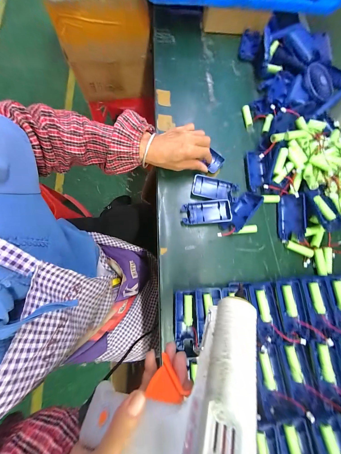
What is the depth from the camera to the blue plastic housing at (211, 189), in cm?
36.4
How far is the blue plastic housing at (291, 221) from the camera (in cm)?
35.2
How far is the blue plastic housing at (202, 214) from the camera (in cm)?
35.1
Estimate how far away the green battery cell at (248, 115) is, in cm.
41.0
